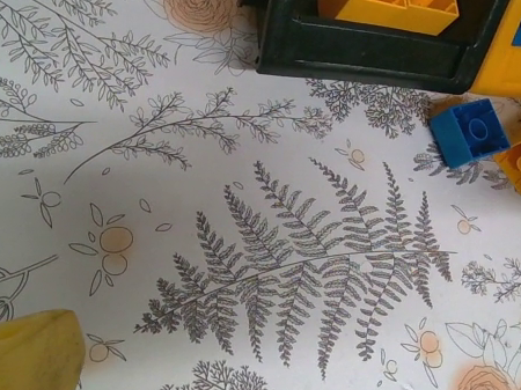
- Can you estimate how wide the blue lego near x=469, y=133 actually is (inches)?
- 1.5 inches
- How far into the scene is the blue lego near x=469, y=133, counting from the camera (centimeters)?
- 24.8 centimeters
